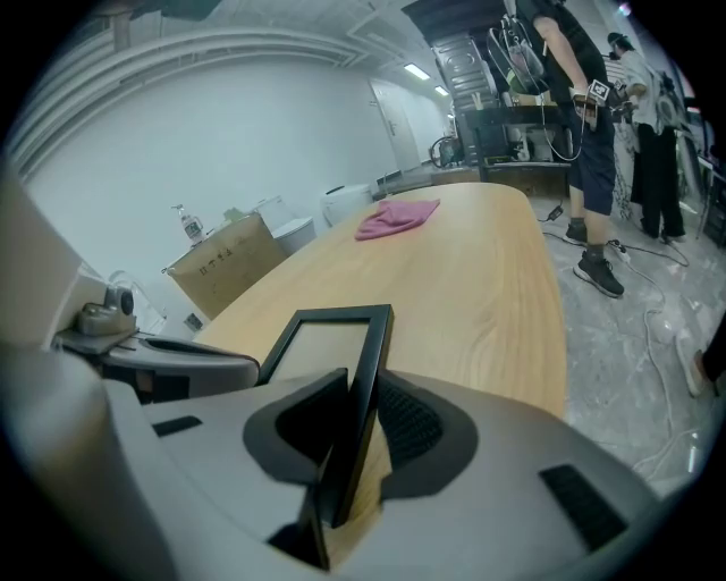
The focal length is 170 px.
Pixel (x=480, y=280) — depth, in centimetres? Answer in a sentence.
The distance between the lens and pixel (x=480, y=280) is 14.4 cm.
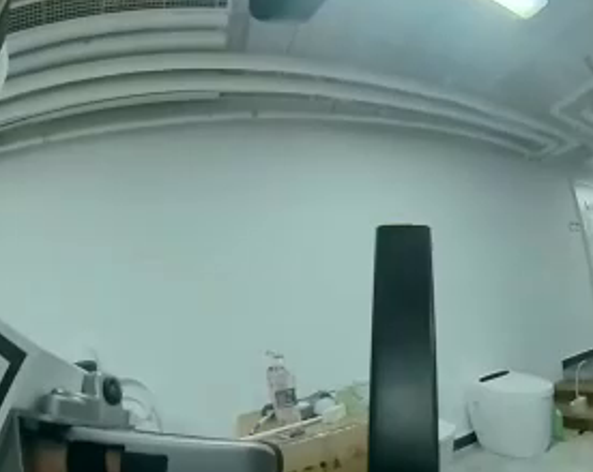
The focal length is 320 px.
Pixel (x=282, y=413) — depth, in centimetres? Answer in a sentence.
The distance between the lens and pixel (x=282, y=413) is 117.8 cm.
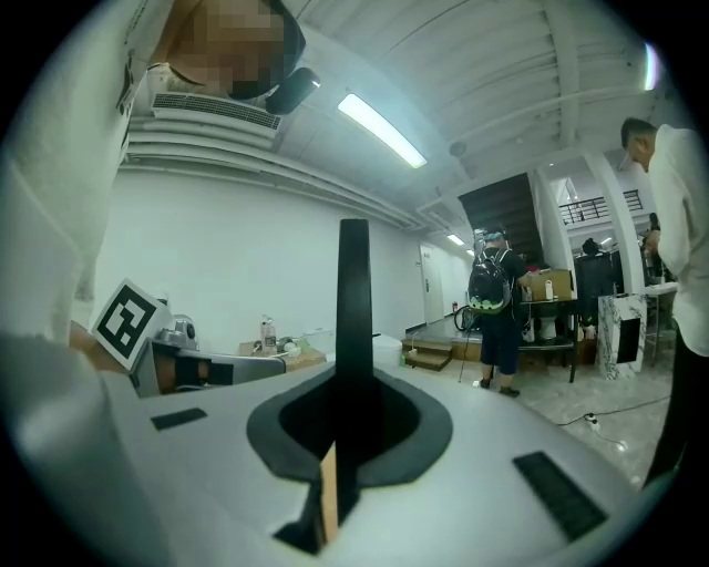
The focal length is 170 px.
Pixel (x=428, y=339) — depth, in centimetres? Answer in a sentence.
The distance between the lens and pixel (x=428, y=339) is 266.9 cm.
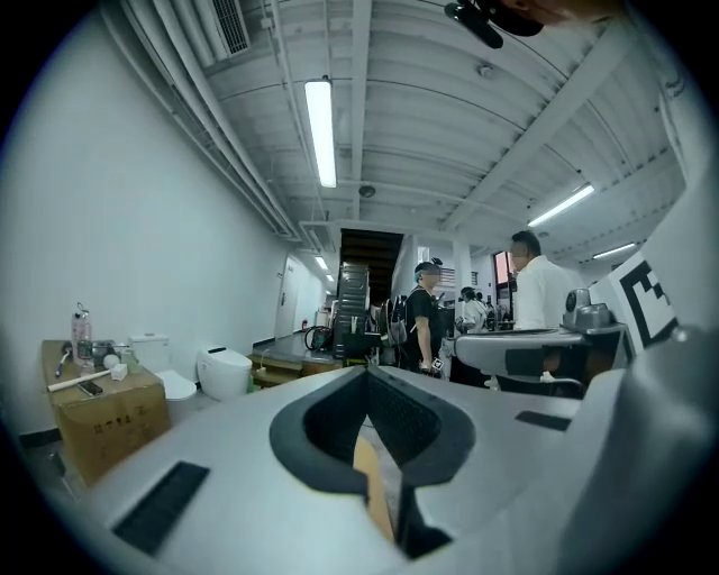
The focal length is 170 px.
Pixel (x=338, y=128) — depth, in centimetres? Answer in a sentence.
The distance between the lens and pixel (x=338, y=128) is 132.8 cm.
